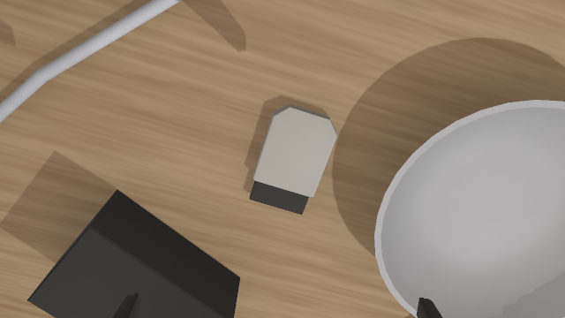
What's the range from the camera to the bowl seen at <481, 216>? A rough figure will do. Maybe 0.24 metres.
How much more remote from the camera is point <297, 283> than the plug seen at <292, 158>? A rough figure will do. 0.04 metres, approximately.
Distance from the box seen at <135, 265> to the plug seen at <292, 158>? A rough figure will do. About 0.09 metres.
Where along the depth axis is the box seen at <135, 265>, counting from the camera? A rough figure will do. It's roughly 0.21 metres from the lens.
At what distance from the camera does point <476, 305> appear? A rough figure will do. 0.24 metres or so.
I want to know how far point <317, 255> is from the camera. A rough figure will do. About 0.25 metres from the camera.
